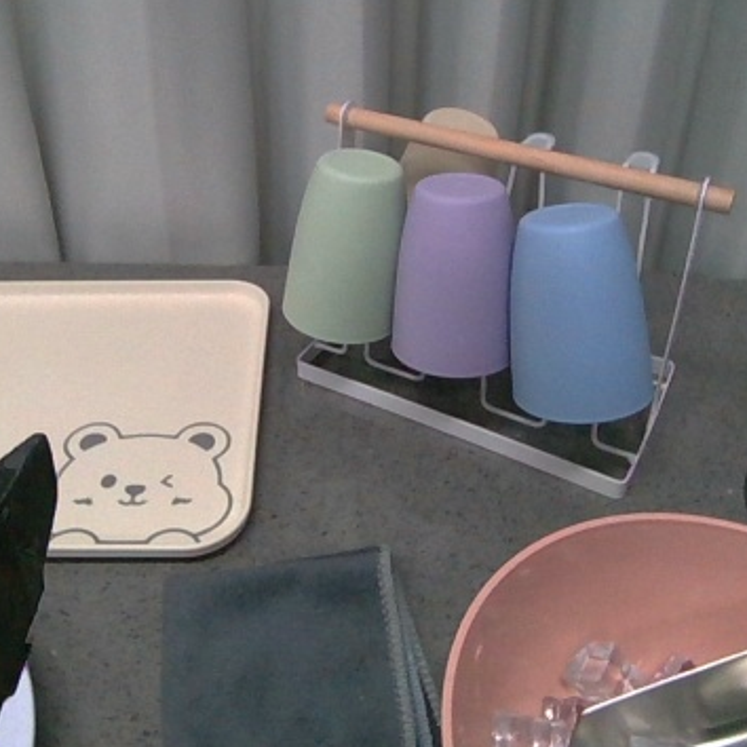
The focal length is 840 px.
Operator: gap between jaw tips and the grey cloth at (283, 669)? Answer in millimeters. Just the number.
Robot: 332
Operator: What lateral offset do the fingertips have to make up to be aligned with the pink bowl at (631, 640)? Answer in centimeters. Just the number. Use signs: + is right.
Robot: 12.9
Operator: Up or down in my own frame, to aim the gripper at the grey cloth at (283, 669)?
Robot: down
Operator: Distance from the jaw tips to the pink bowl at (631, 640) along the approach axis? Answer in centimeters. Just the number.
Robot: 15.8
